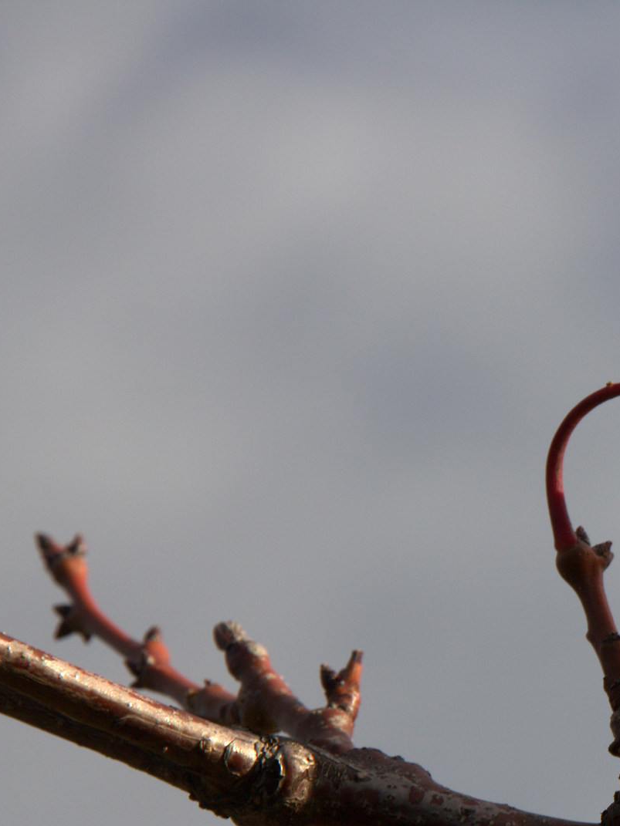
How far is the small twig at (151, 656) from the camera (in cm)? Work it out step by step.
Opposite edges: (44, 563), (360, 695)
Real size ≈ 3.4 cm
Size in the image = sqrt((360 - 44)^2 + (695 - 563)^2) = 342 px
Focal length ≈ 5450 px
Depth = focal length * real size / size in the image = 5450 * 3.4 / 342 = 54.2 cm
